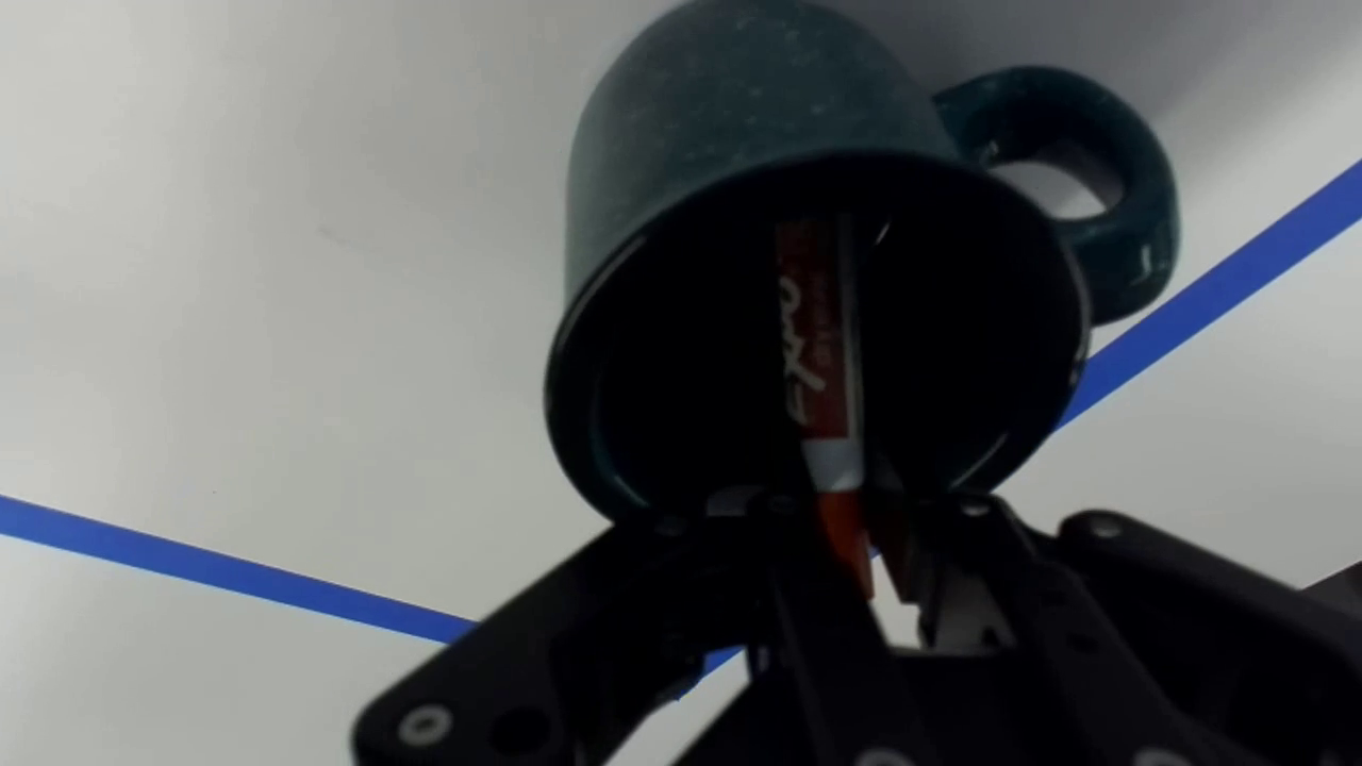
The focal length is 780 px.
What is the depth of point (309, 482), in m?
0.282
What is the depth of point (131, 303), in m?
0.221
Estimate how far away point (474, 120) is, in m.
0.195
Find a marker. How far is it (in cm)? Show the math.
Pixel: (823, 363)
Endpoints: (788, 410), (862, 405)
Size in pixels = √((862 - 788)² + (410 - 405)²) = 74 px
Physical size ≈ 1.5 cm
Depth = focal length × physical size / size in pixels = 780 × 1.5 / 74 = 15.8 cm
